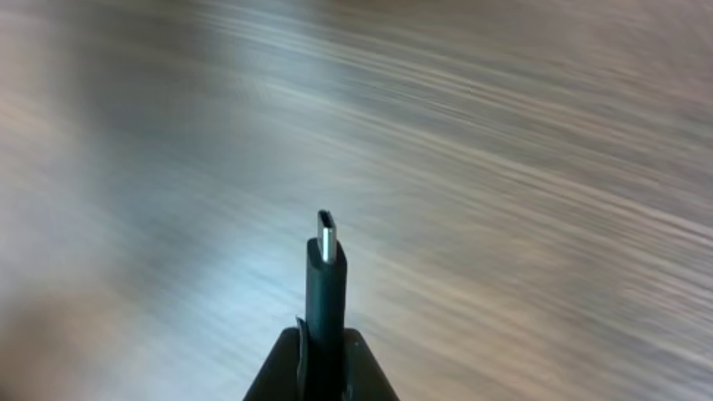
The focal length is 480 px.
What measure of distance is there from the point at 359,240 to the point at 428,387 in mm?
59

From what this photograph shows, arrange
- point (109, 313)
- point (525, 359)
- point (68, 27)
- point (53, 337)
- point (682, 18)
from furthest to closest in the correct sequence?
point (53, 337) → point (109, 313) → point (68, 27) → point (525, 359) → point (682, 18)

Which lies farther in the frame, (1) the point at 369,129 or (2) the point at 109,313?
(2) the point at 109,313

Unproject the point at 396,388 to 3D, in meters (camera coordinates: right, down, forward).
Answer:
(0.015, 0.071, 0.185)

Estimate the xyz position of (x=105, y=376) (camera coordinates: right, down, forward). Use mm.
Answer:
(-139, 97, 257)

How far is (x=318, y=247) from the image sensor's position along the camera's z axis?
0.313 ft

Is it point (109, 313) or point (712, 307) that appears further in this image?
point (109, 313)

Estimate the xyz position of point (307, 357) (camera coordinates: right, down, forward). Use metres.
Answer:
(-0.009, 0.028, 0.085)

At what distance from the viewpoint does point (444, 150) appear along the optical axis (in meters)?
0.159

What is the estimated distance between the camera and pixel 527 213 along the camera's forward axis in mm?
154

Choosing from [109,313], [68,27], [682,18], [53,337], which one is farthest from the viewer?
[53,337]

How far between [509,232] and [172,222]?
144 mm

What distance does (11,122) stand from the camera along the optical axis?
24.7 centimetres

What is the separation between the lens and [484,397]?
172 mm

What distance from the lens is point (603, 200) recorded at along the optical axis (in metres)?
0.145

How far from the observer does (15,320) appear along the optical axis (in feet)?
0.929

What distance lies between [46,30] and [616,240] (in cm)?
26.2

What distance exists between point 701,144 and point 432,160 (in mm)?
73

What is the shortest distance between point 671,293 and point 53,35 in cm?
27.3

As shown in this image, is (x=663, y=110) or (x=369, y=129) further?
(x=369, y=129)

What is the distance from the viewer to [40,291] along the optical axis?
26.6 centimetres

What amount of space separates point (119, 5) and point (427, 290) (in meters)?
0.178

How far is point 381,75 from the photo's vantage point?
0.162m
